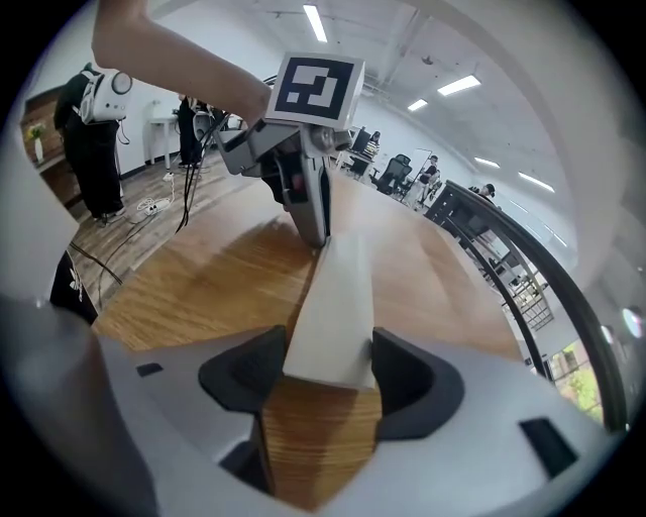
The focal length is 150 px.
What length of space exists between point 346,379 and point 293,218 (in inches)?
6.31

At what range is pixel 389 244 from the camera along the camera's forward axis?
0.932 feet

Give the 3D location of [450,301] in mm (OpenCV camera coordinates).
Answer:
(232, 87, 230)

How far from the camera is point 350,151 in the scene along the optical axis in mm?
2582

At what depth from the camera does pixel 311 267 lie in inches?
6.86

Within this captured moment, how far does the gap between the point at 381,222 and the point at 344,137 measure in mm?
239

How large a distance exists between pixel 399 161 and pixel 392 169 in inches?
7.85

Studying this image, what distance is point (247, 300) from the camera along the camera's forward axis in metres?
0.119

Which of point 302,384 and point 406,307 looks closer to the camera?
point 302,384

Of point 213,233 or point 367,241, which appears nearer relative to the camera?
point 213,233

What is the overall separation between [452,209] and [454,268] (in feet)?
2.695

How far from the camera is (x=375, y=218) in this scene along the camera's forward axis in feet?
1.192

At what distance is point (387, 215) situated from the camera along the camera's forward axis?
16.48 inches

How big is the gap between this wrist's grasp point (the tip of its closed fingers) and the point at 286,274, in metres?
0.068

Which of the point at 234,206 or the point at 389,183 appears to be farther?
the point at 389,183

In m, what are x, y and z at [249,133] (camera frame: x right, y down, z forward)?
(-0.072, -0.114, 0.112)

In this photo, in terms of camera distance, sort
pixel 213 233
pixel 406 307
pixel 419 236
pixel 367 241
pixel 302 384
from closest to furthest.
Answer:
pixel 302 384, pixel 213 233, pixel 406 307, pixel 367 241, pixel 419 236

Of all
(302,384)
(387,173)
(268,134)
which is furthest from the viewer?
(387,173)

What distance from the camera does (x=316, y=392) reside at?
3.36 inches

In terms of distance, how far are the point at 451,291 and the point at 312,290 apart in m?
0.295

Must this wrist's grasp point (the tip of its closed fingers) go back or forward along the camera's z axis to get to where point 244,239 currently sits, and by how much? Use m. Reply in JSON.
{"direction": "forward", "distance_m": 0.059}

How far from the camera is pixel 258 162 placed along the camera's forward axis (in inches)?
5.84

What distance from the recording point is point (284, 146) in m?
0.127

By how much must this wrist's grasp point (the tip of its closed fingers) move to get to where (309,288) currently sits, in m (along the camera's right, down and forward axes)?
(-0.010, -0.019, 0.045)

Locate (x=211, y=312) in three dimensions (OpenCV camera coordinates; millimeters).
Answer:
(-89, 45, 98)

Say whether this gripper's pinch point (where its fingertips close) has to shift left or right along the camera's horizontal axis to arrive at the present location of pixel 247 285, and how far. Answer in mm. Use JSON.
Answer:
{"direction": "left", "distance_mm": 65}

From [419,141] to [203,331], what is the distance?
22.394 ft
